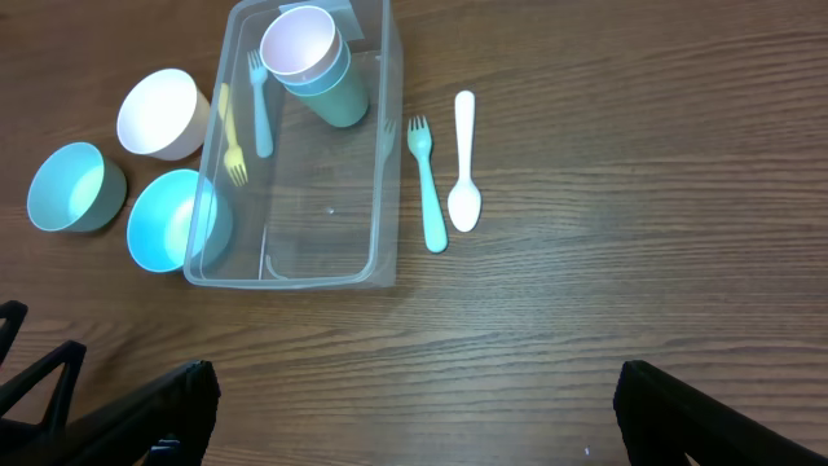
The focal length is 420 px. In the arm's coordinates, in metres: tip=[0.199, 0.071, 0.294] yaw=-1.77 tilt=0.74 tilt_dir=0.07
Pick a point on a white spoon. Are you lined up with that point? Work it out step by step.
White spoon: pixel (463, 196)
Where the gripper would land, going straight down: (491, 361)
Error right in the picture ≈ -0.020 m
Error up in the picture ≈ 0.160 m
Picture right, in the arm's axes = (cos(yaw), sin(yaw)) = (cos(-1.77), sin(-1.77)) = (-0.198, -0.980)
Picture up, in the arm's axes = (-sin(yaw), cos(yaw)) = (0.980, -0.198)
Move = error right × picture right + error up × picture up = -0.020 × (-0.198, -0.980) + 0.160 × (0.980, -0.198) = (0.161, -0.012) m
Target = tip + move = (0.199, 0.071) + (0.161, -0.012) = (0.360, 0.059) m
Distance to move = √(0.161² + (-0.012)²) = 0.161 m
Lined up (within 0.02 m)? 0.161 ≥ 0.02, so no
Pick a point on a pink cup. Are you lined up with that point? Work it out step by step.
Pink cup: pixel (300, 39)
Where the gripper would land, going straight down: (491, 361)
Error right in the picture ≈ -0.156 m
Error up in the picture ≈ 0.290 m
Picture right, in the arm's axes = (cos(yaw), sin(yaw)) = (cos(-1.77), sin(-1.77)) = (-0.198, -0.980)
Picture up, in the arm's axes = (-sin(yaw), cos(yaw)) = (0.980, -0.198)
Move = error right × picture right + error up × picture up = -0.156 × (-0.198, -0.980) + 0.290 × (0.980, -0.198) = (0.315, 0.095) m
Target = tip + move = (0.199, 0.071) + (0.315, 0.095) = (0.514, 0.166) m
Distance to move = √(0.315² + 0.095²) = 0.329 m
Lined up (within 0.02 m)? 0.329 ≥ 0.02, so no
